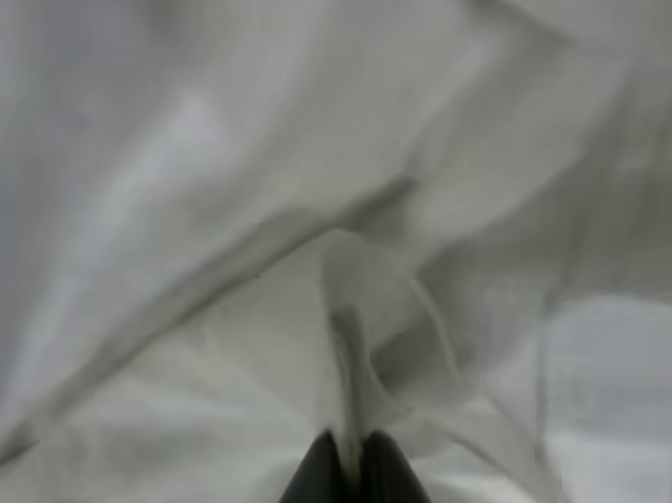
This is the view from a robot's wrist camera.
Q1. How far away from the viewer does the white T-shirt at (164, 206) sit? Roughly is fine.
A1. about 4 inches

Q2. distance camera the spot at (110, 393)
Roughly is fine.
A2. about 5 inches

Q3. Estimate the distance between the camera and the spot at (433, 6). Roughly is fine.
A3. about 3 inches

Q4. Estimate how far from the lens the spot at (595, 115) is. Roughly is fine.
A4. about 3 inches

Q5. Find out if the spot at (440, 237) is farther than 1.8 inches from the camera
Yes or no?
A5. yes

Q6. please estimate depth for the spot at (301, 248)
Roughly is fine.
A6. about 4 inches

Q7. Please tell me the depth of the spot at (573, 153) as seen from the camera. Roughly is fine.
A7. about 3 inches

